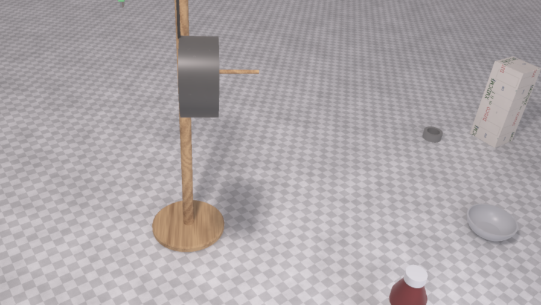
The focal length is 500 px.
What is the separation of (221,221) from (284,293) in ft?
0.626

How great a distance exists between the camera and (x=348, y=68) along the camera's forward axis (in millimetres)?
1591

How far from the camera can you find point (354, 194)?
105.4 centimetres

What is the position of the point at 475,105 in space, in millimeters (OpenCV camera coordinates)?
(593, -135, 1435)

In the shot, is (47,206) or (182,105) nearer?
(182,105)

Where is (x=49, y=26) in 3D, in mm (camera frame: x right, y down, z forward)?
(-760, -434, 1707)

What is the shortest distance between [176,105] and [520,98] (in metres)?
0.856

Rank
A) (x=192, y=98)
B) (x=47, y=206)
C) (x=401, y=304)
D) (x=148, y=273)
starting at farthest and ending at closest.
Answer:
(x=47, y=206) > (x=148, y=273) > (x=401, y=304) > (x=192, y=98)

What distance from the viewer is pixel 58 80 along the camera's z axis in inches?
54.51

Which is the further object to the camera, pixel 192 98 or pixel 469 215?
pixel 469 215

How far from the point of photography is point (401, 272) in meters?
0.879

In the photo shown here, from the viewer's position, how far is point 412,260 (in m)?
0.906

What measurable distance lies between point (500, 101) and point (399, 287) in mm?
704

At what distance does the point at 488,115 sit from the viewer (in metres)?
1.238

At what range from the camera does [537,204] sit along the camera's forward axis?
3.505 feet

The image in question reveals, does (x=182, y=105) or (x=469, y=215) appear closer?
(x=182, y=105)

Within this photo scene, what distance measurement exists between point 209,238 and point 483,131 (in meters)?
0.777

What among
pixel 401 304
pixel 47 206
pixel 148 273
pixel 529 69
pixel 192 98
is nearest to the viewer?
pixel 192 98

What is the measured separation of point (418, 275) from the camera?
0.678 meters

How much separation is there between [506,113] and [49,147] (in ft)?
3.519

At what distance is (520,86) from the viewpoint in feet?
3.794

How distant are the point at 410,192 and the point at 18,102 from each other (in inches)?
39.11

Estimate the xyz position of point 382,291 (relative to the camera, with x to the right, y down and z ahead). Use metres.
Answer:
(0.190, 0.236, 0.840)
